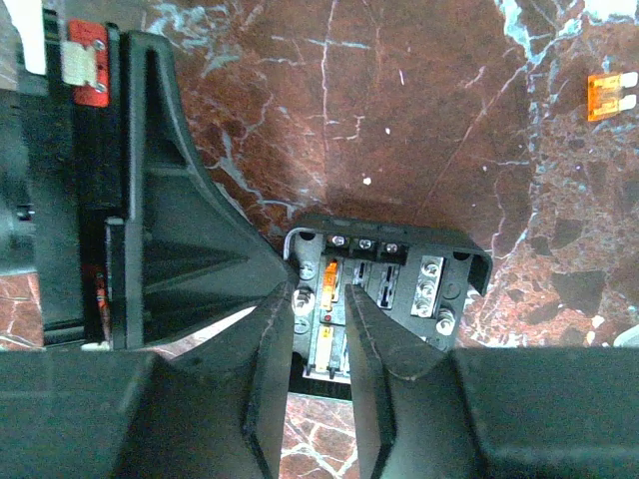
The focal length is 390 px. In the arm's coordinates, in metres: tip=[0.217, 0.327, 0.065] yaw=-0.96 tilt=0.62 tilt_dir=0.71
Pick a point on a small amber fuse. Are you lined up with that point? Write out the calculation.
Small amber fuse: pixel (606, 100)
Going straight down, the gripper lands at: (315, 263)
Offset right in the image ~ 0.125 m
Offset up in the image ~ 0.071 m
Image right, in the arm's axes = (cos(yaw), sin(yaw)) = (cos(-0.96), sin(-0.96)) = (0.574, -0.819)
Image up, in the arm's axes = (-sin(yaw), cos(yaw)) = (0.819, 0.574)
Move = offset right * image right + offset up * image up = 0.125 * (0.574, -0.819) + 0.071 * (0.819, 0.574) = (0.130, -0.062) m
Goal = tip + move = (0.217, 0.327) + (0.130, -0.062) = (0.347, 0.265) m
Length of the move = sqrt(0.130**2 + (-0.062)**2) = 0.144 m
Lined up (within 0.02 m)? 0.144 >= 0.02, so no
